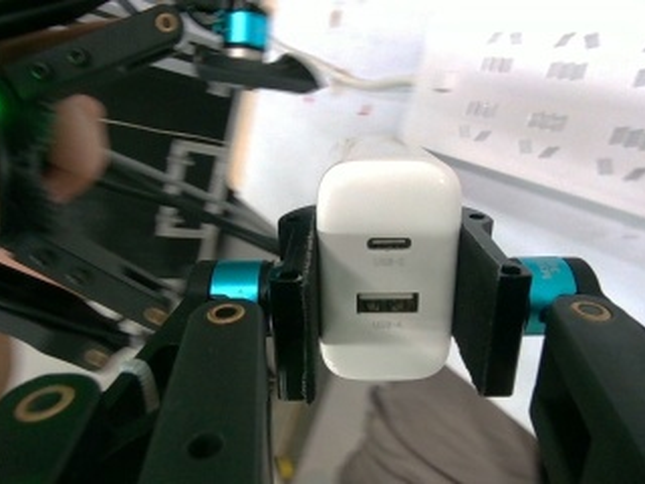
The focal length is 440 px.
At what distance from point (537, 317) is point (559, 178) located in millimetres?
150

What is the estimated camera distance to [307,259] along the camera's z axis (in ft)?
0.291

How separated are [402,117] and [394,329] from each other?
10.46 inches

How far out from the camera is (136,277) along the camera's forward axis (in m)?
0.148

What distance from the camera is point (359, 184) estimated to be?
0.095m

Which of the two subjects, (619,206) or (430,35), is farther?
(430,35)

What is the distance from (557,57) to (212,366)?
0.228 meters

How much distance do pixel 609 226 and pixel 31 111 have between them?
0.246 m

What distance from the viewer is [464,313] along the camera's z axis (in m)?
0.097

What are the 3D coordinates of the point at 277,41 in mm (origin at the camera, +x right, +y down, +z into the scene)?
(-53, -235, 513)

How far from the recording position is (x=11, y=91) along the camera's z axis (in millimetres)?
124

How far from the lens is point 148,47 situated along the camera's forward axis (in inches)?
5.21

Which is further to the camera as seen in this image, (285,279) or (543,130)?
(543,130)

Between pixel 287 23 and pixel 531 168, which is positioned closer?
pixel 531 168

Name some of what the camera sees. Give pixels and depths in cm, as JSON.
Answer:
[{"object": "charger", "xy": [390, 269], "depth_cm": 10.0}]

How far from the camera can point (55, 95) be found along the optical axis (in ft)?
0.426

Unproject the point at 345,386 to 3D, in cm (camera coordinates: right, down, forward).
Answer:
(7.5, 45.8, 139.0)

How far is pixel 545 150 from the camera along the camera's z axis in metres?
0.215
